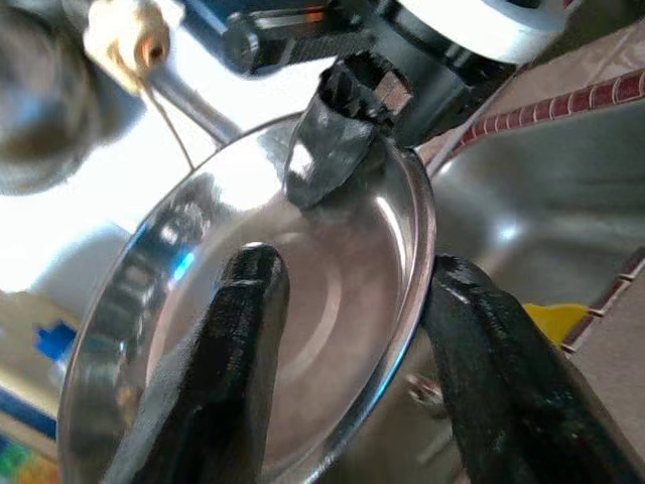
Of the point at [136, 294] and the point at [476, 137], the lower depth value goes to the point at [136, 294].
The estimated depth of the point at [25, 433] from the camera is 35.7 cm.
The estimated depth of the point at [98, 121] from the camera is 44.1 cm.
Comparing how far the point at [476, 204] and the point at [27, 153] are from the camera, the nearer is the point at [27, 153].
